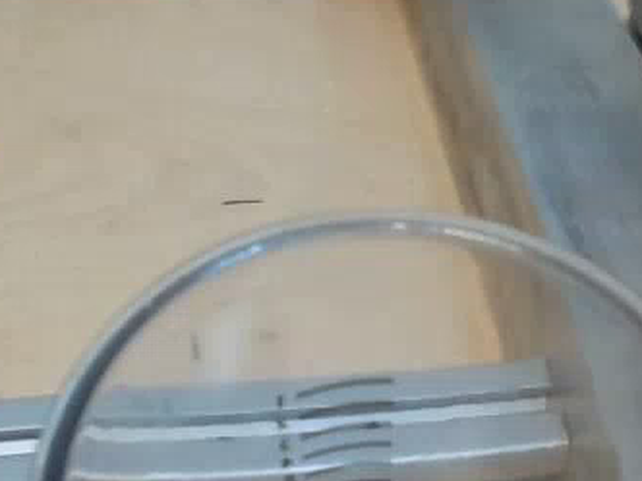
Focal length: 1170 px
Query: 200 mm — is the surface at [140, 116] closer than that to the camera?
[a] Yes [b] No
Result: [b]
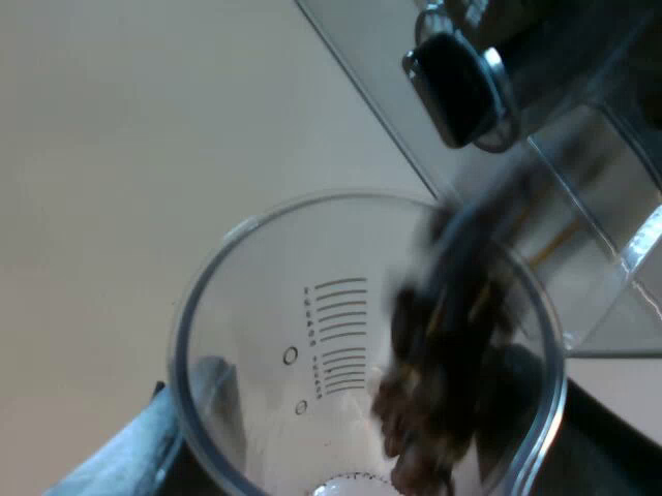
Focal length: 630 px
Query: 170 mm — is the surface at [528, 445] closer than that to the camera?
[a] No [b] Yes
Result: [b]
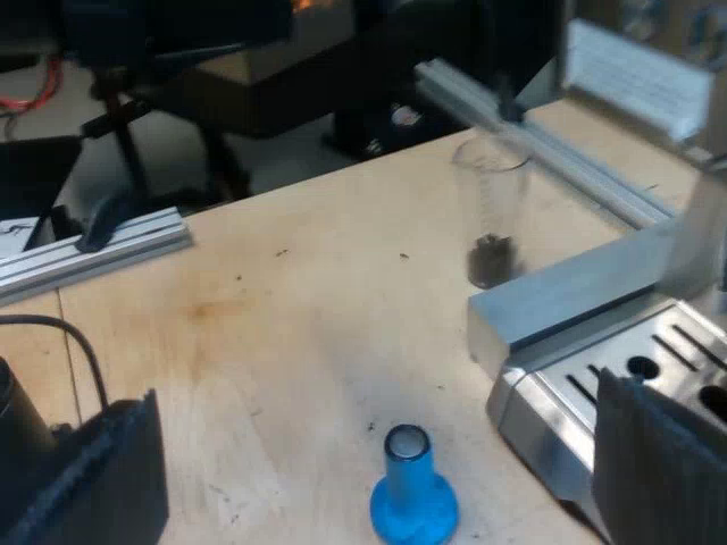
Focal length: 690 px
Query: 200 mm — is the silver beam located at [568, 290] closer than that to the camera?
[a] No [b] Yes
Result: [a]
